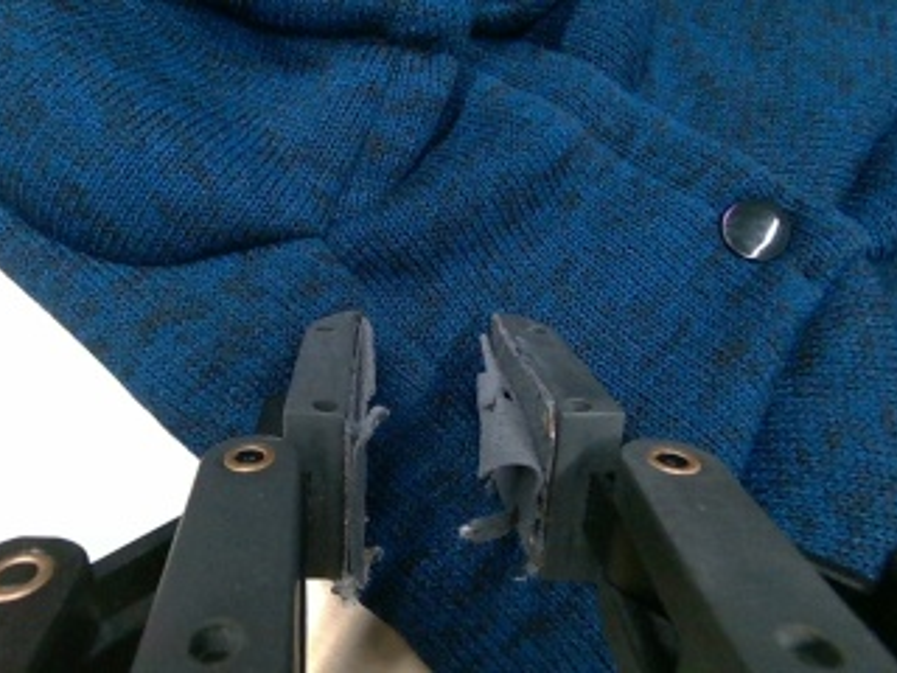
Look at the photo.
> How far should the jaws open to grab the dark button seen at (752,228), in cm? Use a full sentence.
In reality, the dark button seen at (752,228) is 1.1 cm wide.
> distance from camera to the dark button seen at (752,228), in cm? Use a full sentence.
From where the picture was taken, the dark button seen at (752,228) is about 10.1 cm away.
